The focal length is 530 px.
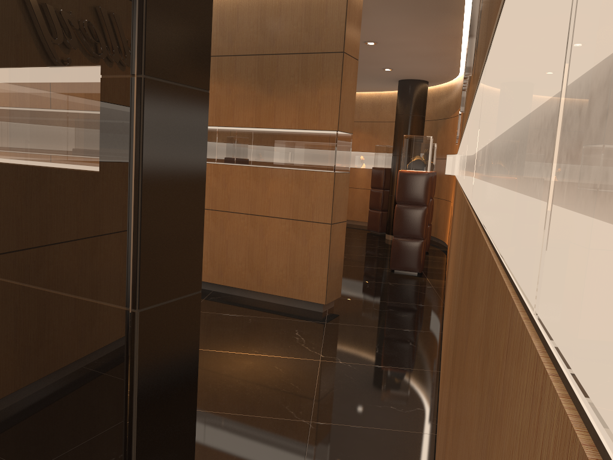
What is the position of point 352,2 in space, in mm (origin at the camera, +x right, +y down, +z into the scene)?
(443, -2202, 5132)

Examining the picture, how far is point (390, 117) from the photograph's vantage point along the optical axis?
12797 mm

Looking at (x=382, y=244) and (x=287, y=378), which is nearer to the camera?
(x=287, y=378)

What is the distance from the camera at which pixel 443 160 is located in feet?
36.3

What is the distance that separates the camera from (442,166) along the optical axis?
11.1 meters

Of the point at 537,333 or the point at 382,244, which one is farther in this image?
the point at 382,244

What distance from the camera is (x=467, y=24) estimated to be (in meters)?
6.66

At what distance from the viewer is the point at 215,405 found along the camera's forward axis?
331 centimetres

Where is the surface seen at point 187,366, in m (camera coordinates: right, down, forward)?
(-0.53, 0.61, 2.36)

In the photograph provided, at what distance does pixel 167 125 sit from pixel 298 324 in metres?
3.30

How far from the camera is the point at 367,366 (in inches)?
161

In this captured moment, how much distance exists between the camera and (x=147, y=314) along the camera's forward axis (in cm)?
208

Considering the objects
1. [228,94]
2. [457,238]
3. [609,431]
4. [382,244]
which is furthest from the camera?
[382,244]

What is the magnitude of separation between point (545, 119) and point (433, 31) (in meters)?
7.12

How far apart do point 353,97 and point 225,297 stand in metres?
2.54

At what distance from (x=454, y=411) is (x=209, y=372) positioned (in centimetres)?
284

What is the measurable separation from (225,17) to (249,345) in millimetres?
3460

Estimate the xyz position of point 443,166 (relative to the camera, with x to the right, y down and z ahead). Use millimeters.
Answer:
(2858, -1326, 11043)

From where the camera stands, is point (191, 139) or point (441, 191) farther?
point (441, 191)

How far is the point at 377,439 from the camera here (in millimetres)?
3019

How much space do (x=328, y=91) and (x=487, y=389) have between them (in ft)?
16.0

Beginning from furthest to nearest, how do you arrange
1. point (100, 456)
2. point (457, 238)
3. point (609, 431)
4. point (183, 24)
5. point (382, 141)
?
point (382, 141) → point (457, 238) → point (183, 24) → point (100, 456) → point (609, 431)

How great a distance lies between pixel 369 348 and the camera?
14.8 feet
